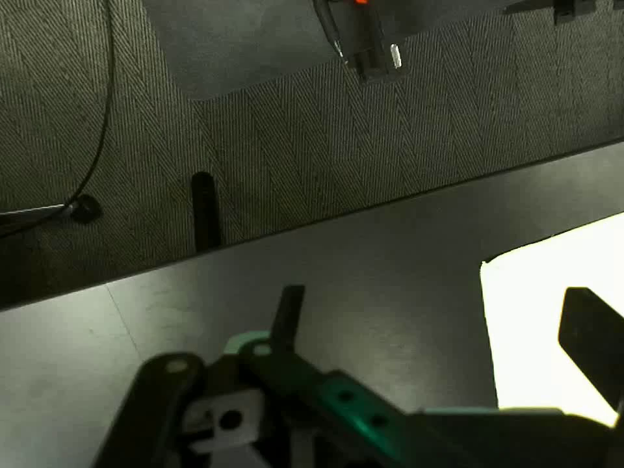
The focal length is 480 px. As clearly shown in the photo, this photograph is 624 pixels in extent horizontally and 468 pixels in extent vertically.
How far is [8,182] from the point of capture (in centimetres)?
130.9

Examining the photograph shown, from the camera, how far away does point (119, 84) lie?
4.065 feet

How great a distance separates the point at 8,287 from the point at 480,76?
1441 mm

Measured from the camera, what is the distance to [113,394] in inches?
24.25

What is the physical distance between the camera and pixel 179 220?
1.380 m

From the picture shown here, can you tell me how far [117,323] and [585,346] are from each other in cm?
54.7

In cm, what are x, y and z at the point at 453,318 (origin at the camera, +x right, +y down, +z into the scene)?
(18.4, 11.1, 60.9)

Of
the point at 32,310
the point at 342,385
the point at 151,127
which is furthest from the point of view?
the point at 151,127

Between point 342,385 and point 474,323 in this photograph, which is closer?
point 342,385

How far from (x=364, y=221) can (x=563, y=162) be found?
24.5cm

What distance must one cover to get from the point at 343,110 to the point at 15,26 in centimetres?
80.6

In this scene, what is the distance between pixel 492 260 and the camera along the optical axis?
22.93 inches

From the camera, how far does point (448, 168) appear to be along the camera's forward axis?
1.375 meters

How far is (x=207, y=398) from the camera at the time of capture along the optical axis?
0.110 metres

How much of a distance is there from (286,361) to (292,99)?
1.236m

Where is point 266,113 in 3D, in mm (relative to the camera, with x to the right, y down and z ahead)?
(-121, -324, 1293)

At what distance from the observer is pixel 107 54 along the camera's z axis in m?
1.210

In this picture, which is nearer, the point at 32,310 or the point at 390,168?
the point at 32,310

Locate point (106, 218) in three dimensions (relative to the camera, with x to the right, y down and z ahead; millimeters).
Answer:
(-564, -42, 1364)

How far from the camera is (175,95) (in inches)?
49.55

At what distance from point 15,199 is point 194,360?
1434 millimetres

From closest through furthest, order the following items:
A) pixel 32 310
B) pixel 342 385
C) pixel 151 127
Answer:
pixel 342 385 < pixel 32 310 < pixel 151 127

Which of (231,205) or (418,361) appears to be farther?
(231,205)
